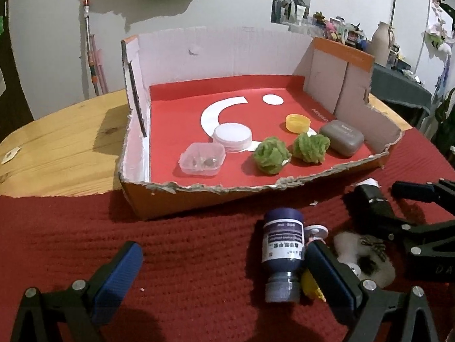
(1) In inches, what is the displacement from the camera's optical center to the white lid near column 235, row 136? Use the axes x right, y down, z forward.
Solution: (0.5, -1.9, 7.9)
